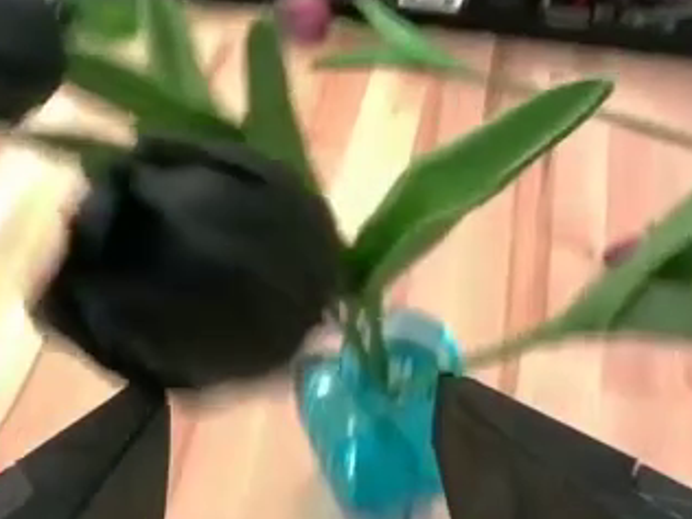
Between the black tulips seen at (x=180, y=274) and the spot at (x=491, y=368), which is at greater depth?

spot at (x=491, y=368)

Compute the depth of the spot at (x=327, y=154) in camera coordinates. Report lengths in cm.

52

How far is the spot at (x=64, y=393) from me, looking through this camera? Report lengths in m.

0.39

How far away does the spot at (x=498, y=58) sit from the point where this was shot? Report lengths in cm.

59

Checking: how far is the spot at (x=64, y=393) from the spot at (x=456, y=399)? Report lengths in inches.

14

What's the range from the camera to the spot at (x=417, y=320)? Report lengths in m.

0.28

